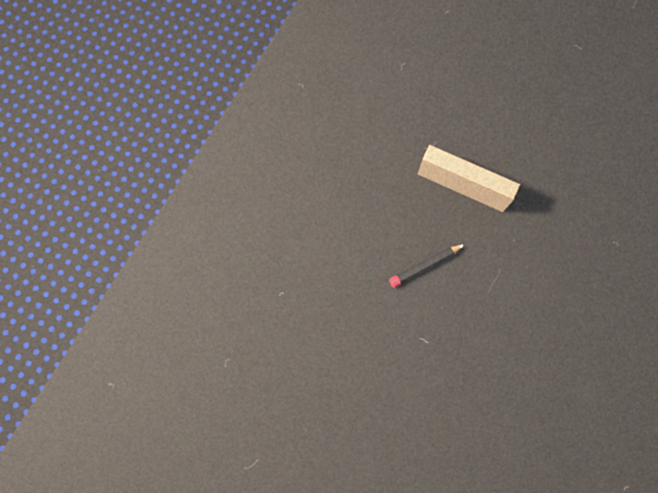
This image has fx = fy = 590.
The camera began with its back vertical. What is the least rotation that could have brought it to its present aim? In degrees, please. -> 76
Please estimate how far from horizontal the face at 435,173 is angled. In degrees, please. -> 90
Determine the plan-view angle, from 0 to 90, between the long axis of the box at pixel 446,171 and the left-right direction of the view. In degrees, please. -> 26
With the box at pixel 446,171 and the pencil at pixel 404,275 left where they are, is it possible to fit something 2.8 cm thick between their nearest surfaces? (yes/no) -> Yes
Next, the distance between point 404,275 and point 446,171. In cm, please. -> 11.9
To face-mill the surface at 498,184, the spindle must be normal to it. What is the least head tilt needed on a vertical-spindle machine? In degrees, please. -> 1
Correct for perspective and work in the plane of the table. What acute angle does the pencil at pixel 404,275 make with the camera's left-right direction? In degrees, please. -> 28
